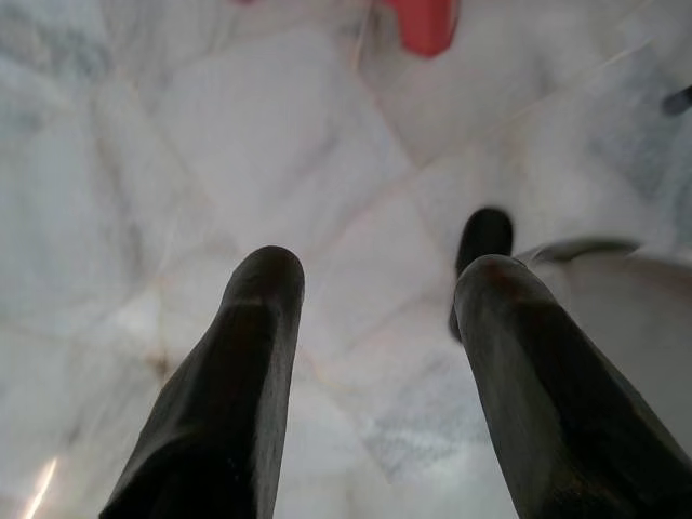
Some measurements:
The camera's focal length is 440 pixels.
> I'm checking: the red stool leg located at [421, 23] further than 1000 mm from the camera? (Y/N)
N
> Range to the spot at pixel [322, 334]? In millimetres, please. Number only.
658
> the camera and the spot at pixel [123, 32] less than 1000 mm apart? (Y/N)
Y
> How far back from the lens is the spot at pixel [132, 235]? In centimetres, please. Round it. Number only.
69
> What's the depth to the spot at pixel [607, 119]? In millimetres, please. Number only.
586
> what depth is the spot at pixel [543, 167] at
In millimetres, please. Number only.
601
